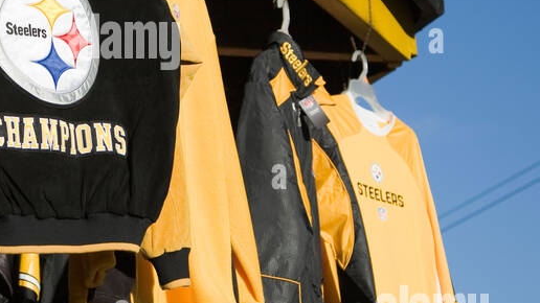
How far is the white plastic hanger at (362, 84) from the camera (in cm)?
600.8
